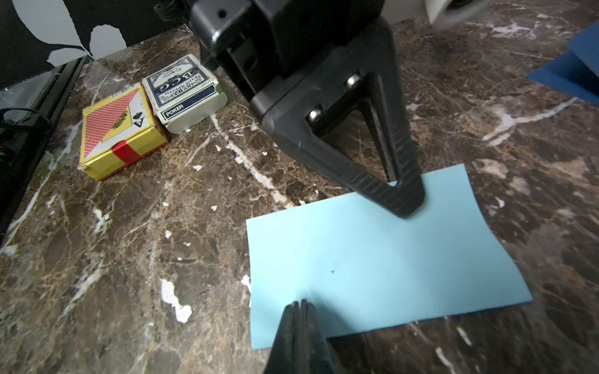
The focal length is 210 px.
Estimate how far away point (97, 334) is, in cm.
11.6
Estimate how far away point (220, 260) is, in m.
0.12
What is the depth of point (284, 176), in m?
0.15
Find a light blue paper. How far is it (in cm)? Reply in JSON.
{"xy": [383, 270], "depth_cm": 10.4}
